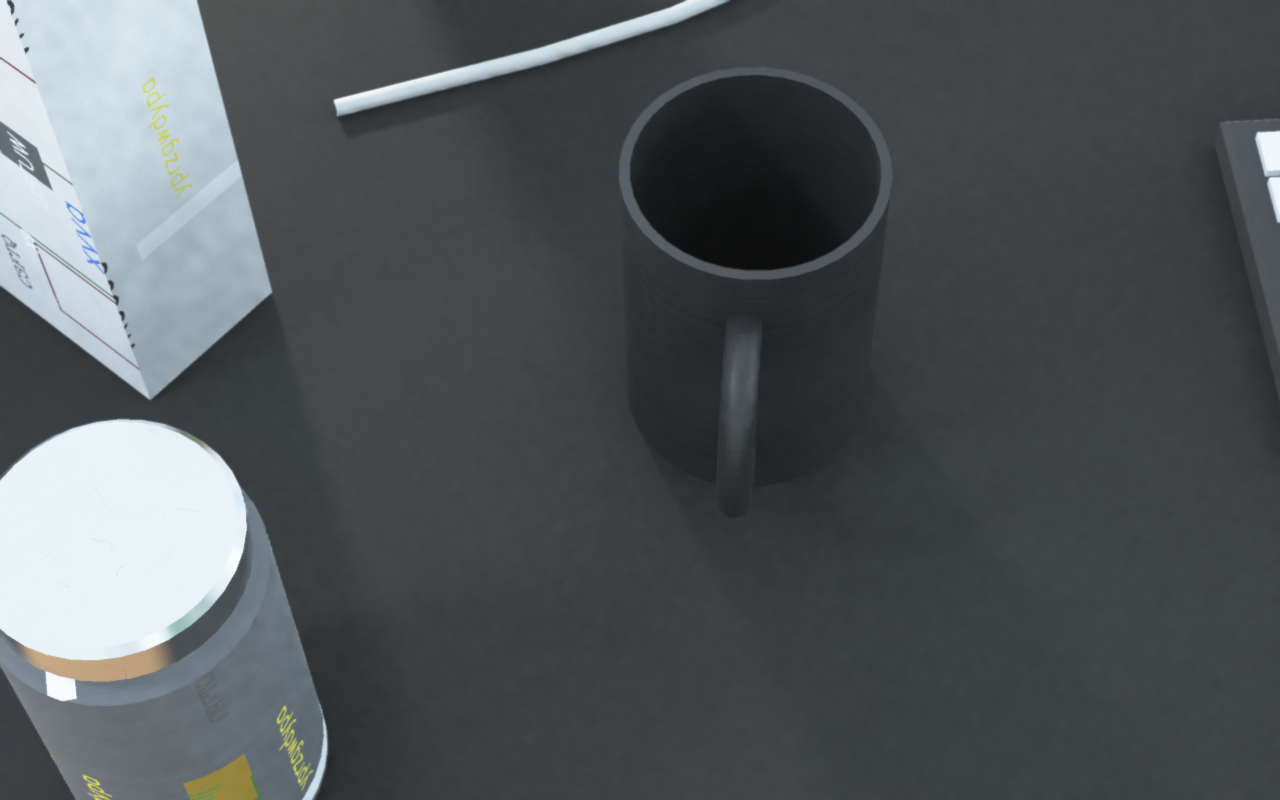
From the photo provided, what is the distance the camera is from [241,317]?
71.7 cm

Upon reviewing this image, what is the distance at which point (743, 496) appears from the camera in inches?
24.27

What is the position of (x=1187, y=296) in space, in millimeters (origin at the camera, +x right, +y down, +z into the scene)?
(176, -33, 718)

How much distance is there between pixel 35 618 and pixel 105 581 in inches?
0.69

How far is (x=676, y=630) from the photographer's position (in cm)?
65.5

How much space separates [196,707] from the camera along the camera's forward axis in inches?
20.98

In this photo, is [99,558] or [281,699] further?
[281,699]

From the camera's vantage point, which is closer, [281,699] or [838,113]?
[281,699]

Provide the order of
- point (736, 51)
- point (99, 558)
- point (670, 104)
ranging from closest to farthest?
1. point (99, 558)
2. point (670, 104)
3. point (736, 51)

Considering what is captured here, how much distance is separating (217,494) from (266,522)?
0.15 m

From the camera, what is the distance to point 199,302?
0.69 meters

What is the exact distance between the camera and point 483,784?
62.9cm

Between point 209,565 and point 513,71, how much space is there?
0.30 metres

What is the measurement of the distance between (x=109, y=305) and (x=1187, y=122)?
1.189ft

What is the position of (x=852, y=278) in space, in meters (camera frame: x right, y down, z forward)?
(0.058, -0.033, 0.610)

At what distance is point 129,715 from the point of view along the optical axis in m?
0.53

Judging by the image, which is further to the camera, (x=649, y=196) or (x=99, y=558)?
(x=649, y=196)

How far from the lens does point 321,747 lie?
61.8 cm

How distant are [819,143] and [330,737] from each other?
8.71 inches

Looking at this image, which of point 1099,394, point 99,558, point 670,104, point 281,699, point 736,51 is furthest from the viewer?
point 736,51

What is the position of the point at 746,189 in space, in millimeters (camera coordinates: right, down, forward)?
(32, -64, 675)

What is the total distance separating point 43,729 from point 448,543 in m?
0.15

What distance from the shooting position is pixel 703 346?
0.62 metres
